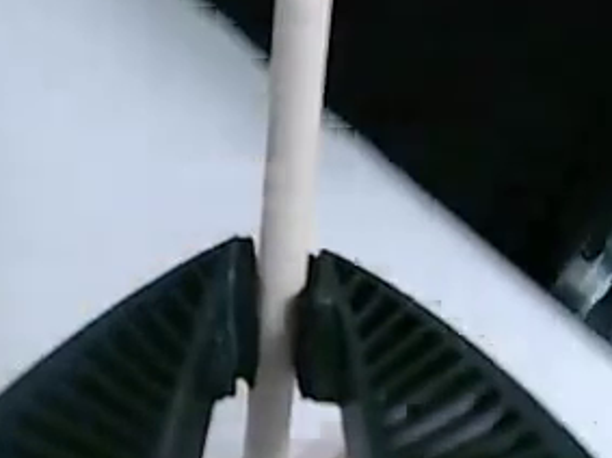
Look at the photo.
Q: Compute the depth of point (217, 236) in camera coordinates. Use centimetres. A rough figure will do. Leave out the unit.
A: 48
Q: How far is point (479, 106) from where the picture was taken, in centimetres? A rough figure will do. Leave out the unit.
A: 64
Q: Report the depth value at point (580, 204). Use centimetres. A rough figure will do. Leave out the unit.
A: 63
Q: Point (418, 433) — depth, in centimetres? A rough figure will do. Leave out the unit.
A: 10
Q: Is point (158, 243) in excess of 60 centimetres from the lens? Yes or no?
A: no
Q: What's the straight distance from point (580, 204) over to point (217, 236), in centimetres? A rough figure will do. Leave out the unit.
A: 26
